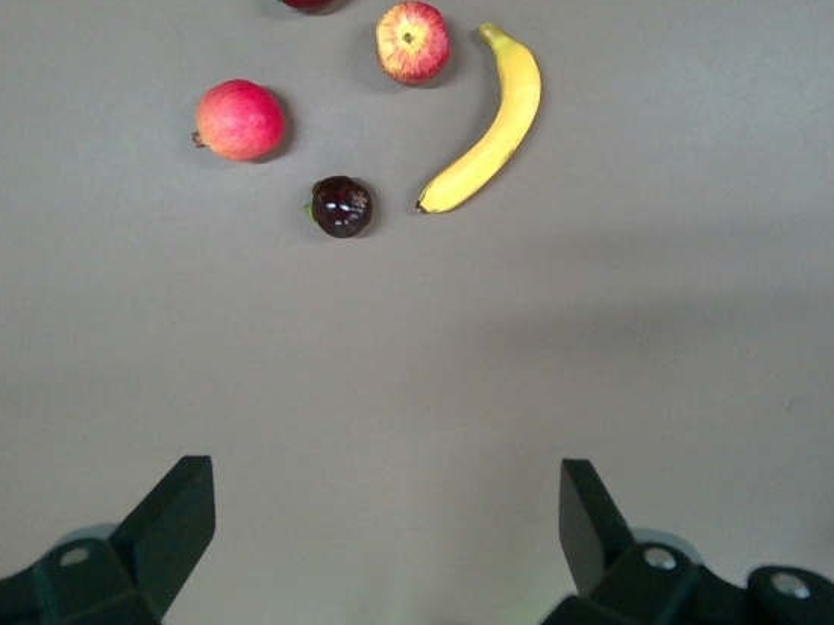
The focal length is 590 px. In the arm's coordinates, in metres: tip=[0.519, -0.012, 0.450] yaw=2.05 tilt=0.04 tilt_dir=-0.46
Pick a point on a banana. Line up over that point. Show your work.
Banana: at (457, 184)
Going straight down, the gripper lands at: (427, 278)
Offset right in the image: about 0.032 m
Offset up in the image: about 0.096 m
Image right, in the arm's axes = (cos(yaw), sin(yaw)) = (cos(2.05), sin(2.05)) = (-0.461, 0.887)
Image up, in the arm's axes = (-sin(yaw), cos(yaw)) = (-0.887, -0.461)
Move = offset right * image right + offset up * image up = 0.032 * (-0.461, 0.887) + 0.096 * (-0.887, -0.461) = (-0.100, -0.016) m
New position = tip + move = (0.519, -0.012) + (-0.100, -0.016) = (0.419, -0.028) m
Distance to move = sqrt((-0.100)^2 + (-0.016)^2) = 0.101 m
Lined up before moving (within 0.02 m)? 0.101 >= 0.02, so no
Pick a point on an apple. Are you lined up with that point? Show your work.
Apple: at (410, 32)
Going straight down, the gripper lands at: (427, 278)
Offset right in the image: about -0.009 m
Offset up in the image: about 0.230 m
Image right, in the arm's axes = (cos(yaw), sin(yaw)) = (cos(2.05), sin(2.05)) = (-0.461, 0.887)
Image up, in the arm's axes = (-sin(yaw), cos(yaw)) = (-0.887, -0.461)
Move = offset right * image right + offset up * image up = -0.009 * (-0.461, 0.887) + 0.230 * (-0.887, -0.461) = (-0.200, -0.114) m
New position = tip + move = (0.519, -0.012) + (-0.200, -0.114) = (0.319, -0.126) m
Distance to move = sqrt((-0.200)^2 + (-0.114)^2) = 0.230 m
Lined up (within 0.02 m)? 0.230 >= 0.02, so no
